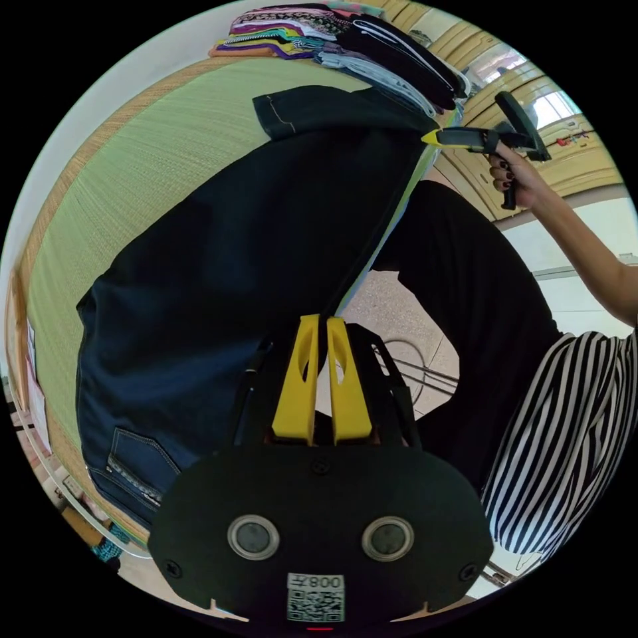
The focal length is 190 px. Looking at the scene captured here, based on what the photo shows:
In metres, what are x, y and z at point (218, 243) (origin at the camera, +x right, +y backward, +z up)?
(-0.125, -0.194, 0.100)

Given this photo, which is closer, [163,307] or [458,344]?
[163,307]

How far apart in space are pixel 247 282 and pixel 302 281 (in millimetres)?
63

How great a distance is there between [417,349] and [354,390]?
3.960 ft

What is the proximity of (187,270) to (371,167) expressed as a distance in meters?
0.309

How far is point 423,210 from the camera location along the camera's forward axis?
28.4 cm

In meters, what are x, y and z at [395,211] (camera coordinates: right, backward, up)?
(0.115, -0.246, 0.178)

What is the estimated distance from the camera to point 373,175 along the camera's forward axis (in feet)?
0.759

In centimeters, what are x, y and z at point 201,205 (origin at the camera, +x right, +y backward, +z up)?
(-15.6, -18.4, 15.7)

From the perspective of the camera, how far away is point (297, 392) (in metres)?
0.076

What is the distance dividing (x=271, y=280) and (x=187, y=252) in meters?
0.118

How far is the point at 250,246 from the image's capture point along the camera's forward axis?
202 millimetres

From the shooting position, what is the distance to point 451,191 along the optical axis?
0.832ft

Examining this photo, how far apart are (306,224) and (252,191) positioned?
88mm

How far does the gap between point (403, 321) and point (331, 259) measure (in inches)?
38.51

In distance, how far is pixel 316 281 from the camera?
8.60 inches

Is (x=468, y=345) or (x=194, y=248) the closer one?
(x=194, y=248)

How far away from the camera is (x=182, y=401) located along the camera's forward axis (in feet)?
0.590

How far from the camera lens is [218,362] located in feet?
0.636

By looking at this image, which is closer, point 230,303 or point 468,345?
point 230,303

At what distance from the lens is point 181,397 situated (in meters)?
0.180
